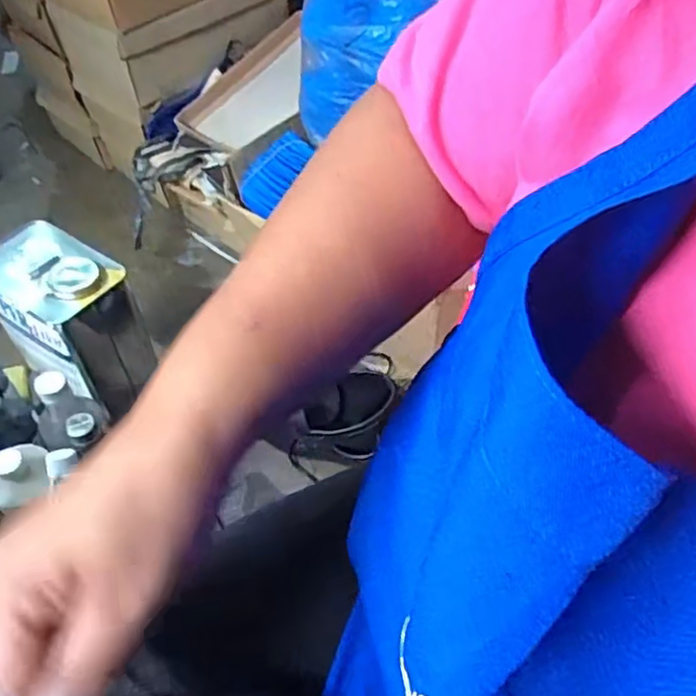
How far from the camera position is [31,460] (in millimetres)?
698

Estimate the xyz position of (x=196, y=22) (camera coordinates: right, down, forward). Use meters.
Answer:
(-0.221, -0.477, 0.996)

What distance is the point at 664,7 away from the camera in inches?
6.28

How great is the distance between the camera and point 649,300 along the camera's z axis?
0.158m

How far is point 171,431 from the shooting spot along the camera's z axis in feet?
0.777

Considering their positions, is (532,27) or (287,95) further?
(287,95)

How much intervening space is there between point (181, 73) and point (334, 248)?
34.68 inches

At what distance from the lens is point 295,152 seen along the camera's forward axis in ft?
2.817

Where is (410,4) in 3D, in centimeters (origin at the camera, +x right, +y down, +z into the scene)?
(6.8, -36.3, 70.2)

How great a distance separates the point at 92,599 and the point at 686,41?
24.2 centimetres

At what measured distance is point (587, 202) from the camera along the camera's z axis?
0.592ft

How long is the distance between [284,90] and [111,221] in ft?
1.185

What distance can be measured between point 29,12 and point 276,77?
411 mm

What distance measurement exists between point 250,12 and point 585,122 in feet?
3.321

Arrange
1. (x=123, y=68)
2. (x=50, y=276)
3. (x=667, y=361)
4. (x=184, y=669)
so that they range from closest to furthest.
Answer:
(x=667, y=361) < (x=184, y=669) < (x=50, y=276) < (x=123, y=68)

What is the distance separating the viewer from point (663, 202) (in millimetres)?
161

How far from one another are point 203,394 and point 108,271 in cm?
57.1

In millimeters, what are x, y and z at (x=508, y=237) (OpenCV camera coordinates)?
(52, -36, 208)

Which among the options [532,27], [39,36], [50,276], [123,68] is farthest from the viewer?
[39,36]

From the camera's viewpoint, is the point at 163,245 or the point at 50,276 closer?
the point at 50,276

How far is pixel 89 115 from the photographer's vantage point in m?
1.135

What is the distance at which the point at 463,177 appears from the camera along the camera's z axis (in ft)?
0.907

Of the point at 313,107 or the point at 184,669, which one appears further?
the point at 313,107
